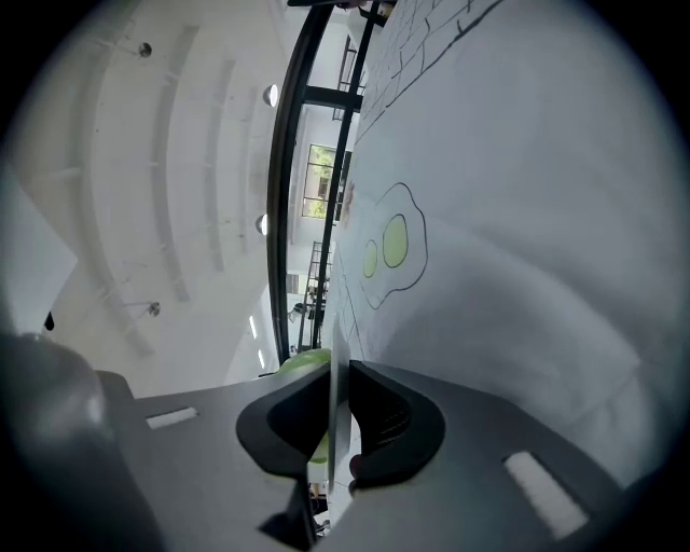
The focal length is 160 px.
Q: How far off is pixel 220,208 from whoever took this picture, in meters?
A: About 3.015m.
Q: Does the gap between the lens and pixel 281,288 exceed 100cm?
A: Nope.
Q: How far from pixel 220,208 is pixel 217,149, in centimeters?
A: About 130.6cm.
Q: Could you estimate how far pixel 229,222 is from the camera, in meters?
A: About 3.405m.
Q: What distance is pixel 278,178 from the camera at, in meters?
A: About 0.488m.
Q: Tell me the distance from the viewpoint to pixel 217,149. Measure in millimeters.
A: About 2314mm.
